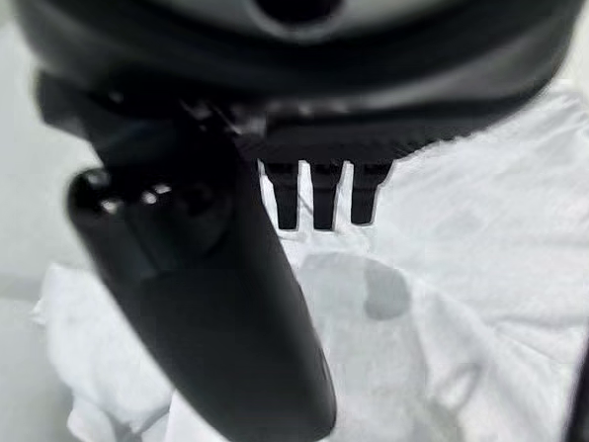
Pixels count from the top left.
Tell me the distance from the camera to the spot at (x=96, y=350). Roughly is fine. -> Estimated at 23 centimetres.
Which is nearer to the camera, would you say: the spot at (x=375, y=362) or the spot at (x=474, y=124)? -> That's the spot at (x=474, y=124).
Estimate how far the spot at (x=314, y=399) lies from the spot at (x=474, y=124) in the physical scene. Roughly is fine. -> approx 7 centimetres
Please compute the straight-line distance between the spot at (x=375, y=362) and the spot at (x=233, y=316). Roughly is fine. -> Best guess: 14 centimetres.
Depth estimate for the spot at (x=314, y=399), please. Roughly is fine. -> It's about 7 centimetres away.
